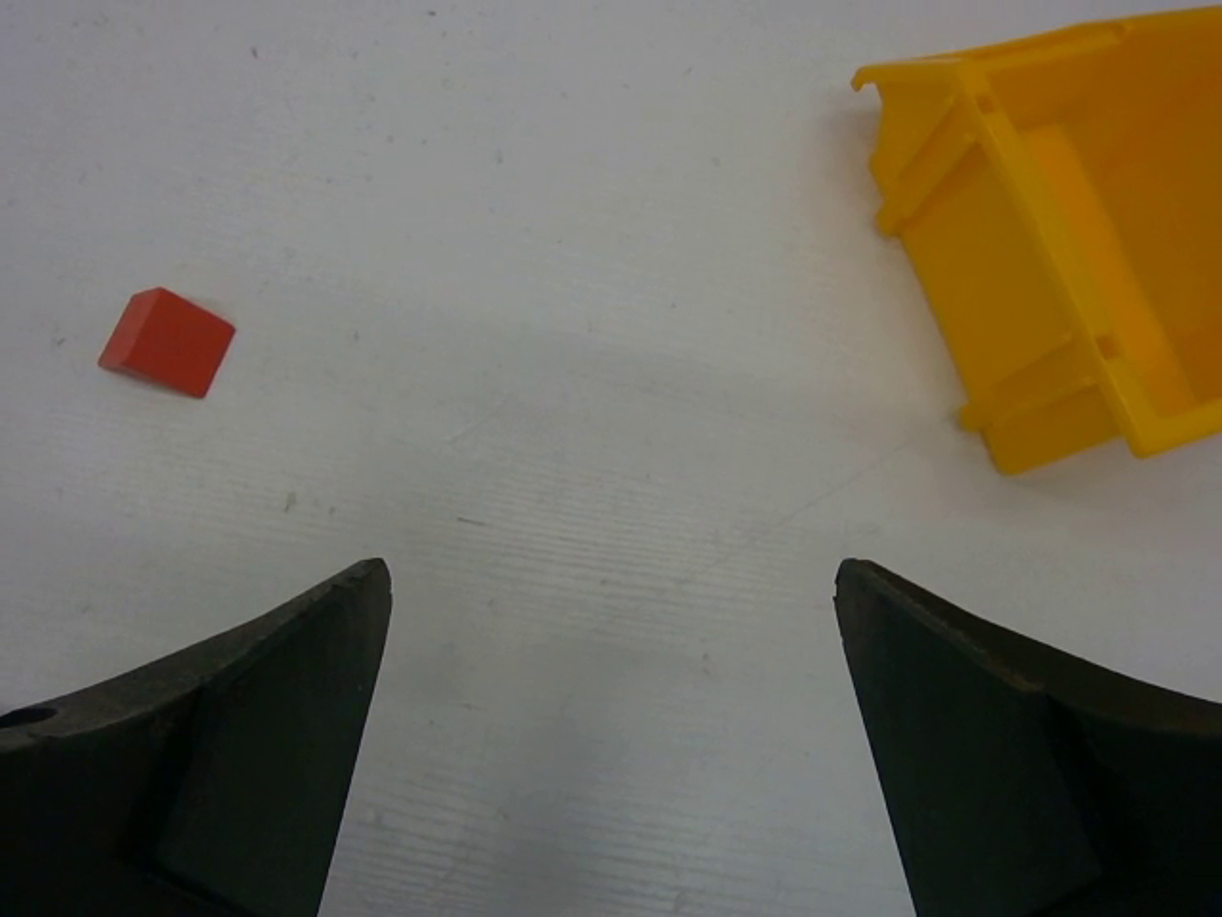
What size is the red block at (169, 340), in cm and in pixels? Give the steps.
Actual size ~ 3.1 cm
Endpoints: (149, 382), (190, 300)
Size in the image = sqrt((190 - 149)**2 + (382 - 300)**2) = 92 px
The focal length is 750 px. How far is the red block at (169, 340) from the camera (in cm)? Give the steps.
Distance from the camera = focal length * actual size / size in the image = 750 * 3.1 / 92 = 25.3 cm
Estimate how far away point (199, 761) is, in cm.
8.1
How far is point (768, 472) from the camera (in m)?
0.277
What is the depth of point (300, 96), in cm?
28.8
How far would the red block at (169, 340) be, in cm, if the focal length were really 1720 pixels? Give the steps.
Distance from the camera = focal length * actual size / size in the image = 1720 * 3.1 / 92 = 58.0 cm
